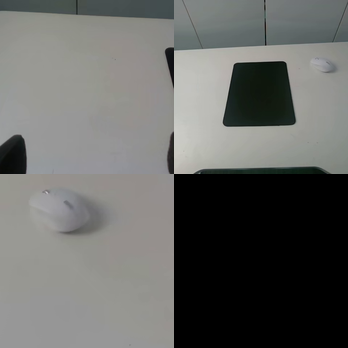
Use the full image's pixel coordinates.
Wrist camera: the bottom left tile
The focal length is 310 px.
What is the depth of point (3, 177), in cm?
58.9
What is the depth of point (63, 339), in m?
0.363
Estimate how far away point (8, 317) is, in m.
0.387
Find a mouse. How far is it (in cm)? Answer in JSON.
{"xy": [60, 209], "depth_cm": 48.2}
